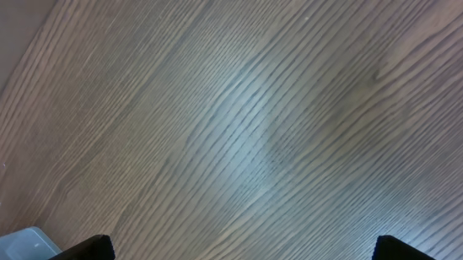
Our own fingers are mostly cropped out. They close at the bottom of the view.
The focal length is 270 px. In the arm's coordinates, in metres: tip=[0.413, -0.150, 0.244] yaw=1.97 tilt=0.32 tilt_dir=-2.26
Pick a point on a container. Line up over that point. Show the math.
Container: pixel (9, 252)
Spot straight below the gripper: (270, 150)
Error right in the image: about -0.362 m
Error up in the image: about -0.150 m
Image right, in the arm's axes = (cos(yaw), sin(yaw)) = (cos(1.97), sin(1.97)) = (-0.389, 0.921)
Image up, in the arm's axes = (-sin(yaw), cos(yaw)) = (-0.921, -0.389)
Move = error right * image right + error up * image up = -0.362 * (-0.389, 0.921) + (-0.150) * (-0.921, -0.389) = (0.279, -0.275) m
New position = tip + move = (0.413, -0.150) + (0.279, -0.275) = (0.692, -0.425) m
Distance to move = sqrt(0.279^2 + (-0.275)^2) = 0.392 m
Lined up before moving (within 0.02 m)? 0.392 >= 0.02, so no
